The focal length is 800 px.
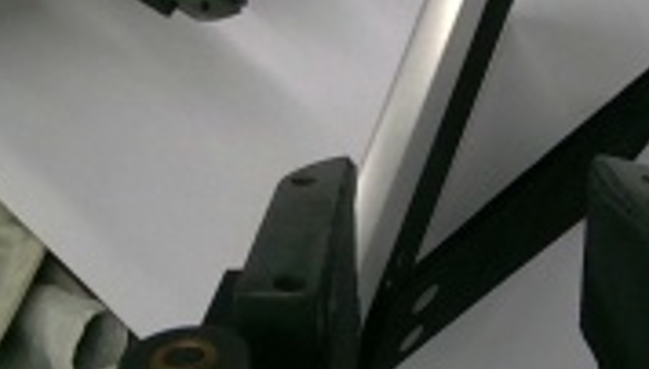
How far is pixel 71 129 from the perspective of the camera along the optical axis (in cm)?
34.0

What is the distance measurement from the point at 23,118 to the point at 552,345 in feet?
0.772

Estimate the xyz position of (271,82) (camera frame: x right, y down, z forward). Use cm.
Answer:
(-2.0, -4.0, 31.0)

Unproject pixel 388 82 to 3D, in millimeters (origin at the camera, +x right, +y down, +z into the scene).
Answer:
(24, -38, 293)

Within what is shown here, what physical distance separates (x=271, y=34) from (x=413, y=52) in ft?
0.624

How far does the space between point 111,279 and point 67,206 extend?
0.120 ft

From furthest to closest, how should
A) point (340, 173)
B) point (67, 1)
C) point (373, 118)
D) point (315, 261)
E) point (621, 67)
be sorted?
point (67, 1) > point (373, 118) > point (621, 67) > point (340, 173) > point (315, 261)

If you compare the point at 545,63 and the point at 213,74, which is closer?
the point at 545,63

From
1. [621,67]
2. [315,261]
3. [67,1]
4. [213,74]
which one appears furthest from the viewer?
[67,1]

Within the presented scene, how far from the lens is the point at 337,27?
0.991 feet

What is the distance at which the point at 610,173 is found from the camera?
0.091 m

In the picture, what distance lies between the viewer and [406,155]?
128 millimetres

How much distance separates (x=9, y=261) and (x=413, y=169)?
0.290 m

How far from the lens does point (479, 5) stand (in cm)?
13.8

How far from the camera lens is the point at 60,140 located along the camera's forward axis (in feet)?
1.119

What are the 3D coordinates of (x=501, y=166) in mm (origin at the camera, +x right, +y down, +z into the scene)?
(63, -6, 275)

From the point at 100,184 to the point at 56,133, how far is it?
0.031 meters

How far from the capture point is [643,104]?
0.746ft

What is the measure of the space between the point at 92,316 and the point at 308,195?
27.6 cm

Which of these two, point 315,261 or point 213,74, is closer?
point 315,261

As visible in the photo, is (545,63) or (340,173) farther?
(545,63)

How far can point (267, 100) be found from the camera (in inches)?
12.18

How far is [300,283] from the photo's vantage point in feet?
0.247
